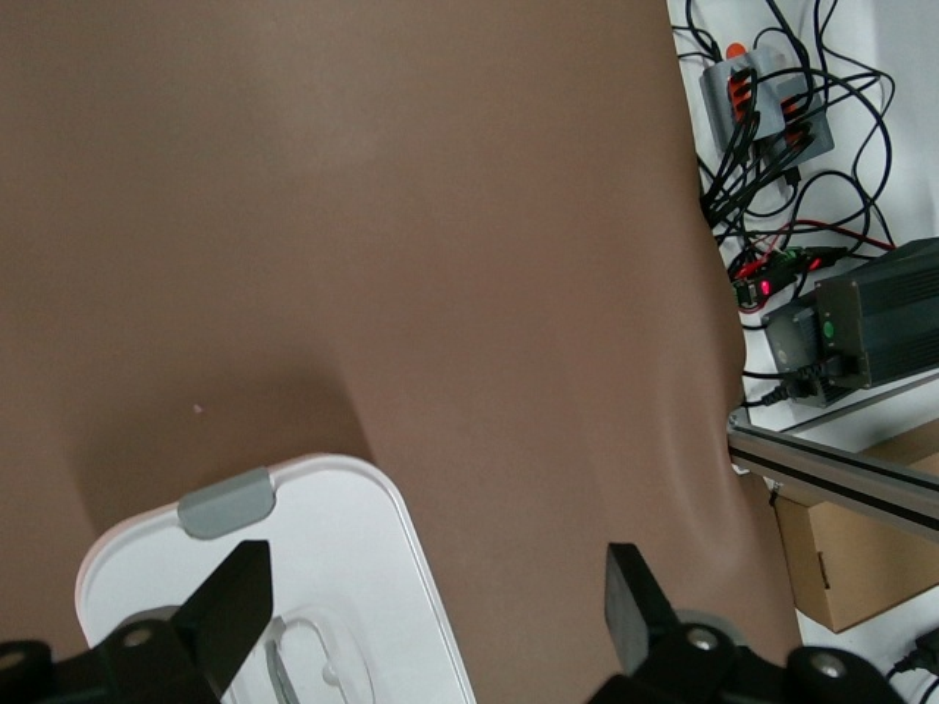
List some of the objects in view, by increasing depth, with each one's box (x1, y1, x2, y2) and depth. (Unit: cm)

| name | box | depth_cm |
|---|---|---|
| white plastic box | [76, 455, 475, 704] | 43.5 |
| gray electrical connector box | [700, 48, 785, 151] | 63.7 |
| gray electrical connector box | [763, 75, 835, 167] | 64.4 |
| cardboard box | [776, 421, 939, 632] | 66.9 |

